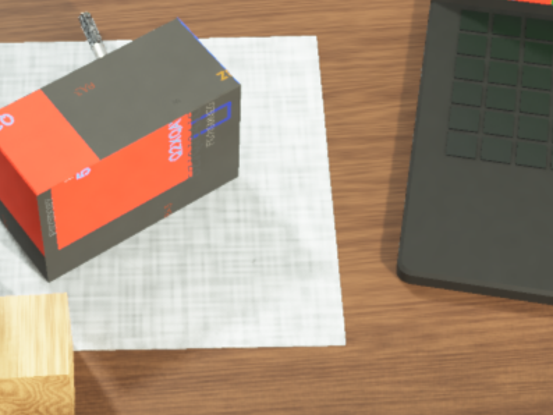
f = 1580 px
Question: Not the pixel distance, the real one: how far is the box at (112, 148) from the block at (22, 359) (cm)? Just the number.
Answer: 11.6

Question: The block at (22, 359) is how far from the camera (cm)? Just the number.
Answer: 75.2

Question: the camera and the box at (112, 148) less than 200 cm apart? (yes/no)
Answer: Yes

